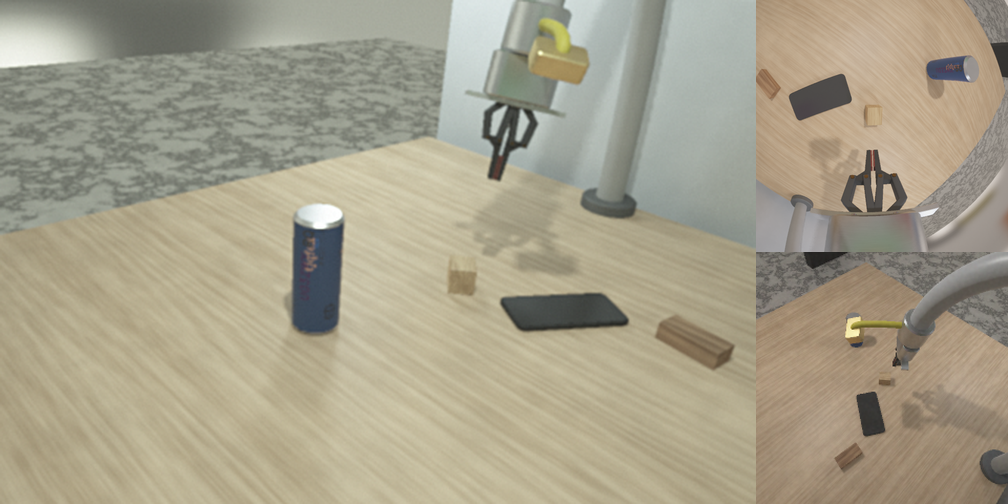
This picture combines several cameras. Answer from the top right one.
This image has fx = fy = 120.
Tell me the distance between the camera and the can at (954,69). [cm] Tell me briefly. -> 19.8 centimetres.
Tell me the distance between the camera and the phone at (820,97). [cm] Tell me briefly. -> 24.5 centimetres.
Tell me the distance between the camera and the block at (873,115). [cm] Tell me briefly. -> 26.2 centimetres.
